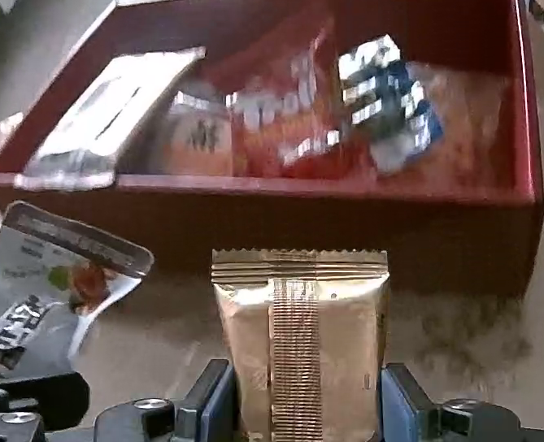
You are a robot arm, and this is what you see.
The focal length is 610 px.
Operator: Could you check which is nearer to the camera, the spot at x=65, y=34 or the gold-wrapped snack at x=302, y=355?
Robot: gold-wrapped snack at x=302, y=355
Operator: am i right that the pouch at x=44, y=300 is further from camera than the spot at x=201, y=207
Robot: nope
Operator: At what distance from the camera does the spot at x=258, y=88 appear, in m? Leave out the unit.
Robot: 0.30
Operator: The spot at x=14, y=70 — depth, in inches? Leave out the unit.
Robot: 46
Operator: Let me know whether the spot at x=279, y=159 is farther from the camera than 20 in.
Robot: nope
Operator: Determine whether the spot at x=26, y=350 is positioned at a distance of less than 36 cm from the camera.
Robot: yep
